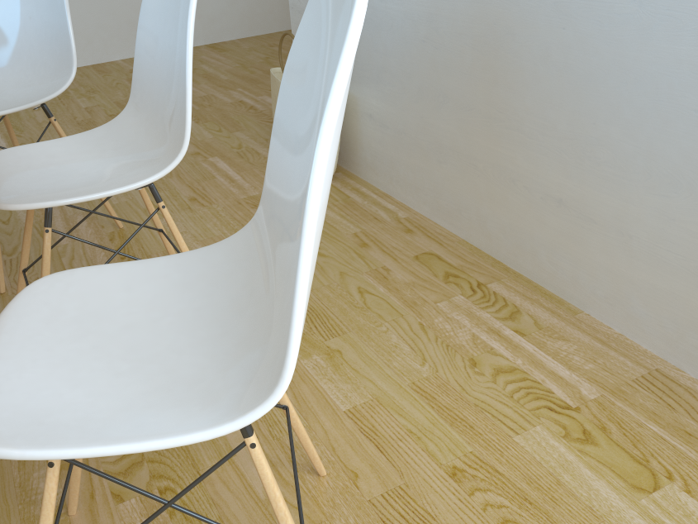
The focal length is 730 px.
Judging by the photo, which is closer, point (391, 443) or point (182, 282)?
point (182, 282)

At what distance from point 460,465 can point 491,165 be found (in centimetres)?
83

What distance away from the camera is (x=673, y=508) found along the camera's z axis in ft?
4.04

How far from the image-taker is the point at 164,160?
56.5 inches

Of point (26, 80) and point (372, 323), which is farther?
point (26, 80)

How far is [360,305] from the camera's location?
5.98 feet

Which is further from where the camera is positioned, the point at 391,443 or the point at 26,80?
the point at 26,80

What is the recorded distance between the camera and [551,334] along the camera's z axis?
167 cm

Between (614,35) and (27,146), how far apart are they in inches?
49.7

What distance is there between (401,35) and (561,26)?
0.63 m

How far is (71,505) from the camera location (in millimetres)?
1263

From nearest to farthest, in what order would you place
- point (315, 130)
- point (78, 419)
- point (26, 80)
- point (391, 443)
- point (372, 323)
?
point (78, 419) → point (315, 130) → point (391, 443) → point (372, 323) → point (26, 80)

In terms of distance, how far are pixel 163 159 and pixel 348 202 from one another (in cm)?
99

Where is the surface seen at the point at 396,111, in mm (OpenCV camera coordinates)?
(144, -460, 2212)

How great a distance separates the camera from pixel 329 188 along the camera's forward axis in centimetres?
73

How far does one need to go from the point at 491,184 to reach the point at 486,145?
0.34 ft

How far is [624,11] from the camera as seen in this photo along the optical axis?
4.52 feet

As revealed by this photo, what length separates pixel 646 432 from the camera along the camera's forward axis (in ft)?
4.55

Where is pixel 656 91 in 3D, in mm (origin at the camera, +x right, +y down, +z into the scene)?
(576, -320, 1374)

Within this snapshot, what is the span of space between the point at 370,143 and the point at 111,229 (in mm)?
884

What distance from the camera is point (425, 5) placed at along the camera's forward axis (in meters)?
1.92

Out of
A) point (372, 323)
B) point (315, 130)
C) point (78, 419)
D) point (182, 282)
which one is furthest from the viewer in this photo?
point (372, 323)

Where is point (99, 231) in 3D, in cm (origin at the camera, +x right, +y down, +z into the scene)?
(-79, -10, 230)
